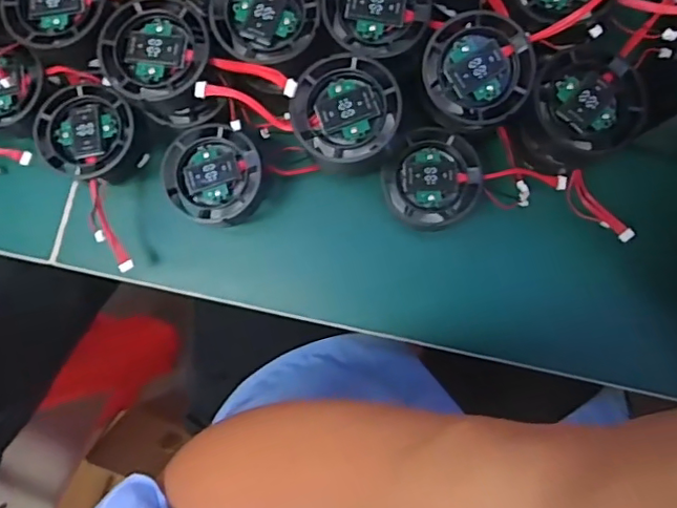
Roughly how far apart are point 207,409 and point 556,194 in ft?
1.094

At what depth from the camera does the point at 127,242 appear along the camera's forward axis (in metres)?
0.355

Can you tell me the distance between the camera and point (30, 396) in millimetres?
596

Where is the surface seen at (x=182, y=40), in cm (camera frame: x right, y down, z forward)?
(-7.6, -10.5, 28.1)

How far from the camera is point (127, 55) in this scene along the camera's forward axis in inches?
11.13

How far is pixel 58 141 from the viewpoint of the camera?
0.324 meters

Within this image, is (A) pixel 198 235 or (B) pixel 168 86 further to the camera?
(A) pixel 198 235

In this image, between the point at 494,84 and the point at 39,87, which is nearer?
the point at 494,84

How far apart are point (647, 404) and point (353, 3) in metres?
0.269

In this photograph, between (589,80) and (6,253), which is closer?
(589,80)

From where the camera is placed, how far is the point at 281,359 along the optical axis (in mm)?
481

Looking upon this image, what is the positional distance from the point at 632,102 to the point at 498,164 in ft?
0.262

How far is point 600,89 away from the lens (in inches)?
10.42

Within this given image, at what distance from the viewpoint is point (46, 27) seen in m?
0.289

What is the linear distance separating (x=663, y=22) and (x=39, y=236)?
1.199 ft

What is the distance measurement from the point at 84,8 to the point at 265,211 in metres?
0.143

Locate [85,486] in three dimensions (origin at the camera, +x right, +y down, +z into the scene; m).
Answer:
(-0.313, 0.284, 0.793)

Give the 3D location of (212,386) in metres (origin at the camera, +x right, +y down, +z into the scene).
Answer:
(-0.102, 0.105, 0.503)

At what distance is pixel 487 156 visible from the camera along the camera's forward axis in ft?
1.063

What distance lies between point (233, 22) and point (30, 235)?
0.601ft

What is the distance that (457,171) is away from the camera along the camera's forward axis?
0.308 meters

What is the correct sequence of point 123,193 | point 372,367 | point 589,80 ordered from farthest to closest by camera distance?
point 372,367, point 123,193, point 589,80

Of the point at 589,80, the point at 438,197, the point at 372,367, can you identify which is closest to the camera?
the point at 589,80
